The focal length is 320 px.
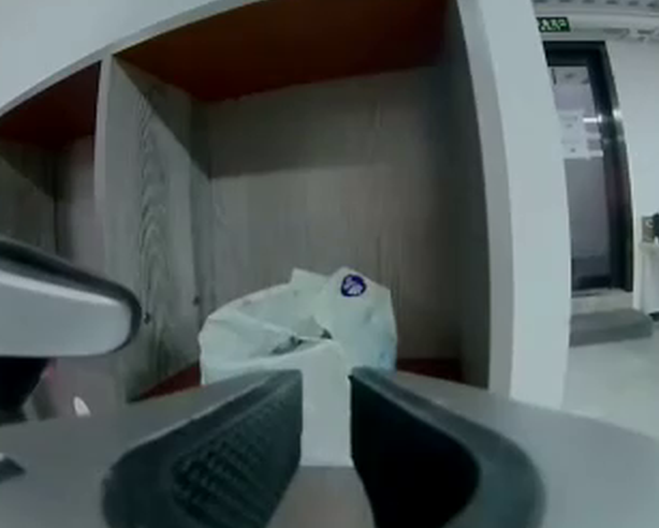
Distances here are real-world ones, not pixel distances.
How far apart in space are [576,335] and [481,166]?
121.19 inches

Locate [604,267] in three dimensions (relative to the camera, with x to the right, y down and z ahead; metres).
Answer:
(2.588, 0.120, 2.588)

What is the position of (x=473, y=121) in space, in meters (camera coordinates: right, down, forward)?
(0.071, -0.068, 0.141)

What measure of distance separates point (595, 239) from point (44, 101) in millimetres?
3625

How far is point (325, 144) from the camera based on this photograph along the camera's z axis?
11.01 inches

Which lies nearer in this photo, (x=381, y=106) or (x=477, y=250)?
(x=477, y=250)

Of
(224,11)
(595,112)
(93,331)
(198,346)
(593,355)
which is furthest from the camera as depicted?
(595,112)

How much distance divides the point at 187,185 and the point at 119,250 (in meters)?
0.100

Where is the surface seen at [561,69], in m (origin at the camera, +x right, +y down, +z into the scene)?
(2.244, -1.754, 2.369)

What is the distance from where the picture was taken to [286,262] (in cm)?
30.6

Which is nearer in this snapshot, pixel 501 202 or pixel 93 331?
pixel 93 331

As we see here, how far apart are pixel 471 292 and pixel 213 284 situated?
0.807ft

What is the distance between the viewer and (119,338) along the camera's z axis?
4.56 inches

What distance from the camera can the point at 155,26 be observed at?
6.66 inches

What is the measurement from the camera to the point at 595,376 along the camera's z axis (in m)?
1.890

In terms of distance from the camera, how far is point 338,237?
0.289 m

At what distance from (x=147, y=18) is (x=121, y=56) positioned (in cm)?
23.1

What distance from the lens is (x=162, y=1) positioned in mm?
311

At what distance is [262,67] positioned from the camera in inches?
9.28

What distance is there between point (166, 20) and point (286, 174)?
16.5 centimetres

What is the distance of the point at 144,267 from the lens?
0.238m

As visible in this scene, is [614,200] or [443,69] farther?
[614,200]

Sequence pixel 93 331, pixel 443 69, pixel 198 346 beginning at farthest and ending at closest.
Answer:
pixel 198 346
pixel 443 69
pixel 93 331
